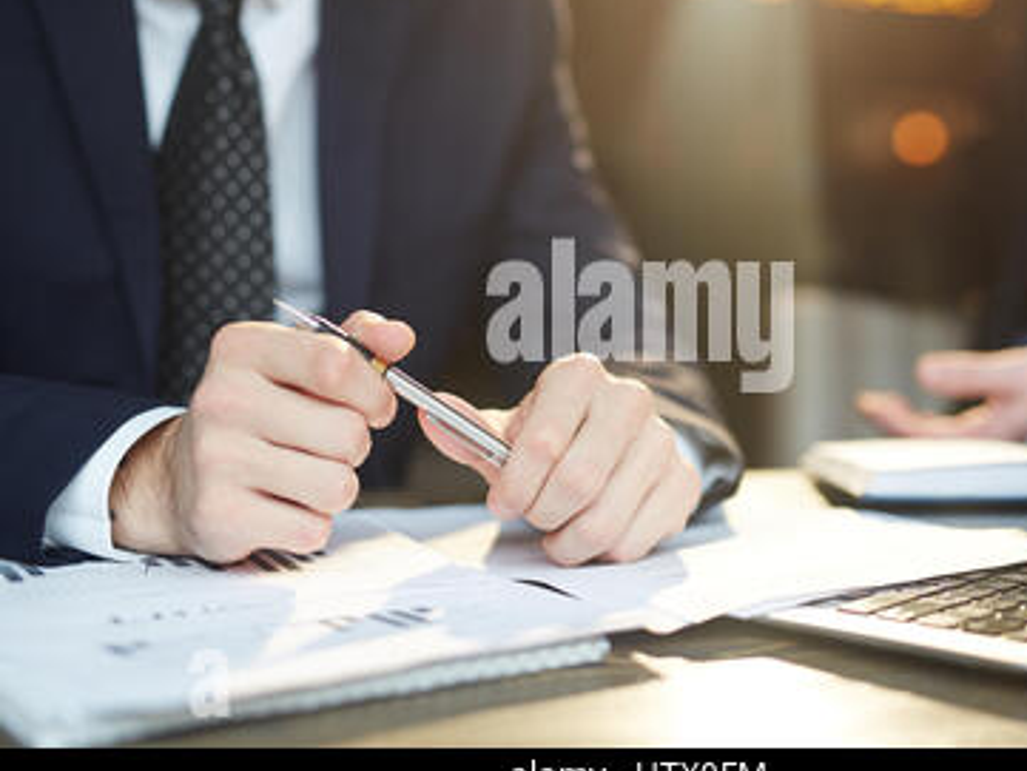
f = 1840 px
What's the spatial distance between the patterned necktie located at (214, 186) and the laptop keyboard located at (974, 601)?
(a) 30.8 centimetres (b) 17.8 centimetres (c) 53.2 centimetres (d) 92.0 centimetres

c

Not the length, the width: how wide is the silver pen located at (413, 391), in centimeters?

0.9 centimetres

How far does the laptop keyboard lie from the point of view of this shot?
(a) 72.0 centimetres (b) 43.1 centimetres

a

